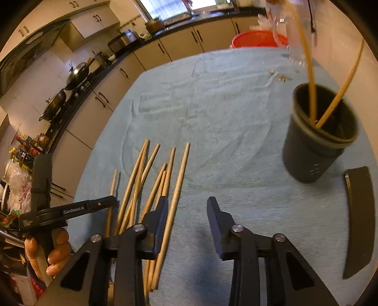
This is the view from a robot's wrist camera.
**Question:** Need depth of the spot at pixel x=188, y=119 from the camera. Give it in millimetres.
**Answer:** 273

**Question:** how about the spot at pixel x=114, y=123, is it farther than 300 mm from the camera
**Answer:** yes

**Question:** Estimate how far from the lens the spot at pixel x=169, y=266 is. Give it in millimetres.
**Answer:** 157

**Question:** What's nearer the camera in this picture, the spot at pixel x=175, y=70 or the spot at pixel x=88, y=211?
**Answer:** spot at pixel x=88, y=211

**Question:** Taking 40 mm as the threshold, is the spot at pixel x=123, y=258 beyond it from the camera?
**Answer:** yes

